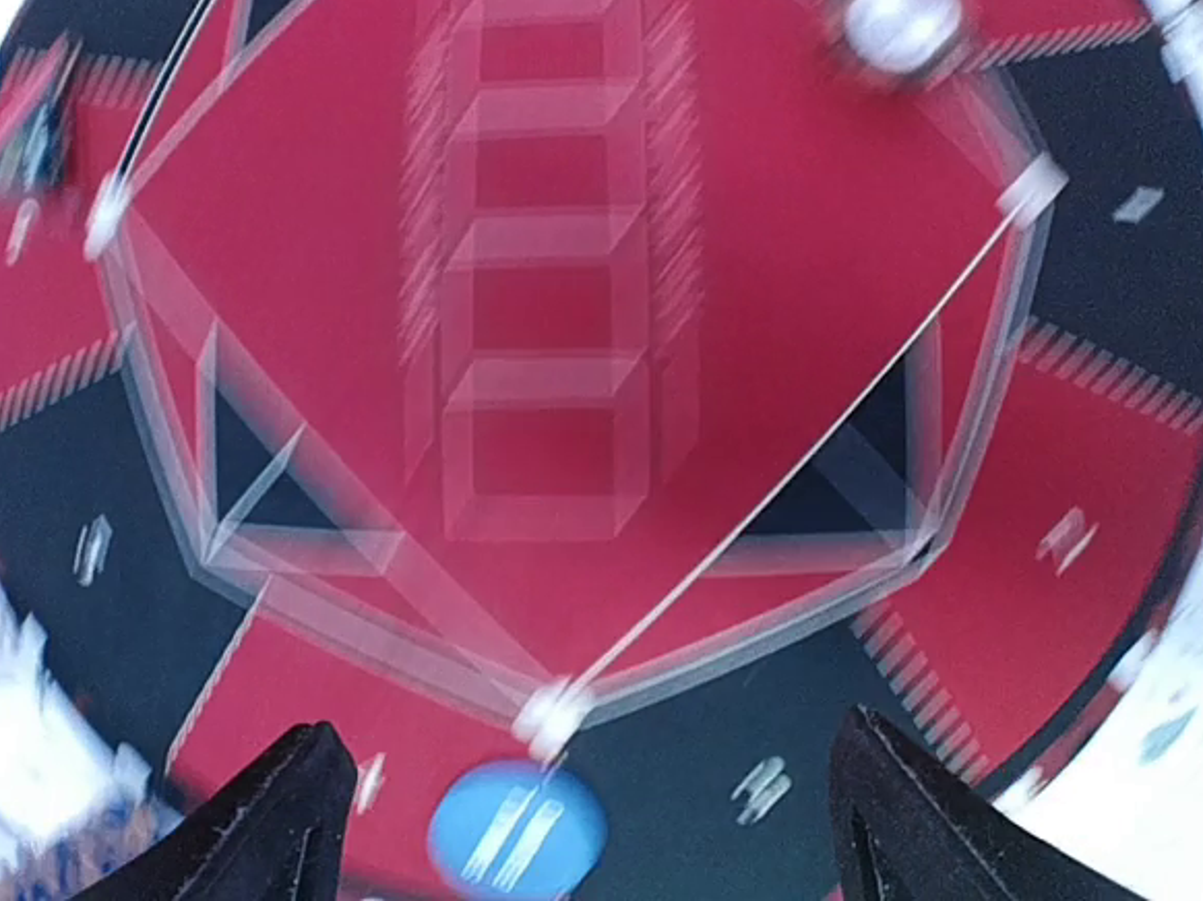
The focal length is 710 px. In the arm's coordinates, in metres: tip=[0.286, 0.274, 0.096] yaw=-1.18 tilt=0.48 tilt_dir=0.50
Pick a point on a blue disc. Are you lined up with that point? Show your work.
Blue disc: at (519, 827)
Where the gripper would land: (600, 611)
Offset right in the image ≈ -0.023 m
Offset up in the image ≈ -0.067 m
Image right, in the arm's axes = (cos(yaw), sin(yaw)) = (cos(-1.18), sin(-1.18)) = (0.381, -0.925)
Image up, in the arm's axes = (-sin(yaw), cos(yaw)) = (0.925, 0.381)
Move = offset right × image right + offset up × image up = -0.023 × (0.381, -0.925) + (-0.067) × (0.925, 0.381) = (-0.071, -0.004) m
Goal = tip + move = (0.286, 0.274) + (-0.071, -0.004) = (0.215, 0.270) m
Length of the move = √((-0.071)² + (-0.004)²) = 0.071 m
Lined up (within 0.02 m)? 0.071 ≥ 0.02, so no
